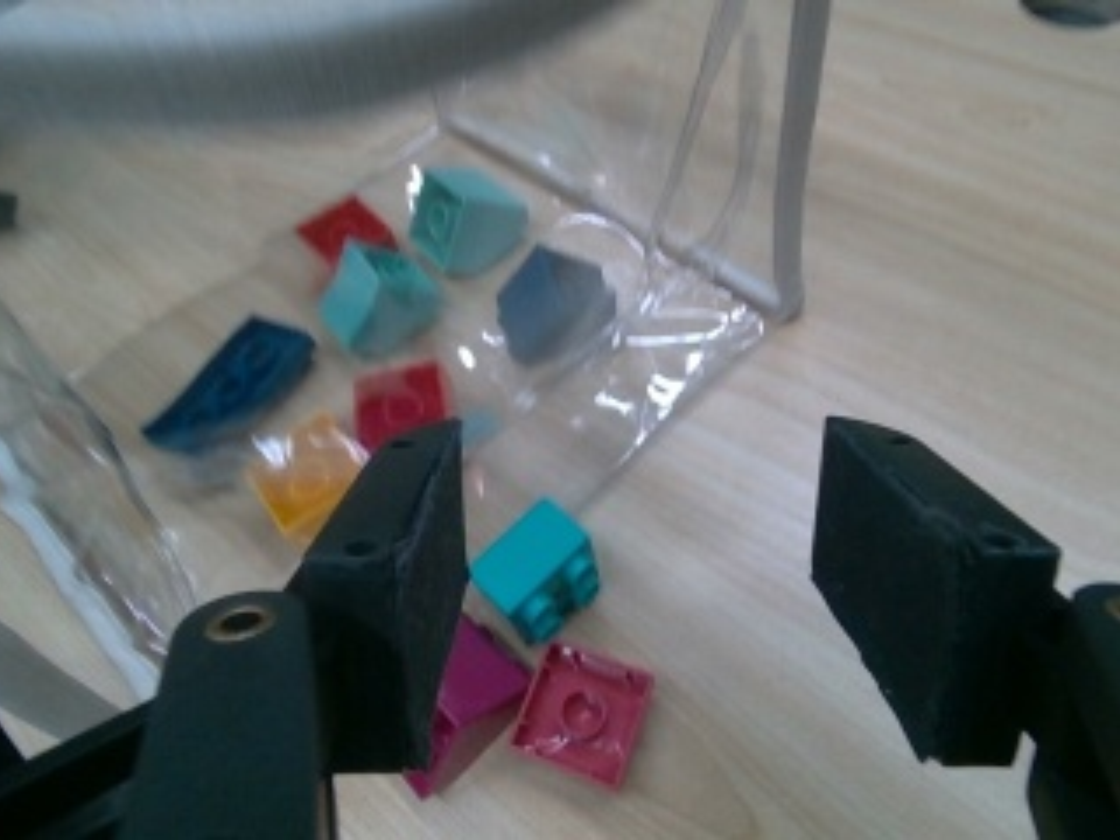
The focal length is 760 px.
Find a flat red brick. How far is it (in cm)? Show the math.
Location: (586, 712)
Edges: (529, 691), (640, 735)
Size in pixels = sqrt((640 - 529)^2 + (735 - 691)^2) = 119 px
Physical size: about 3.3 cm
Depth = focal length * physical size / size in pixels = 760 * 3.3 / 119 = 21.1 cm
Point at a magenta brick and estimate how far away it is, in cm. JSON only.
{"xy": [467, 684], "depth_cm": 20.6}
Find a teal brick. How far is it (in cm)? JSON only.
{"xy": [537, 568], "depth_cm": 20.9}
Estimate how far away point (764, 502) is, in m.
0.245
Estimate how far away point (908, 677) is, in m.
0.077
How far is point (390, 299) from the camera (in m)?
0.278
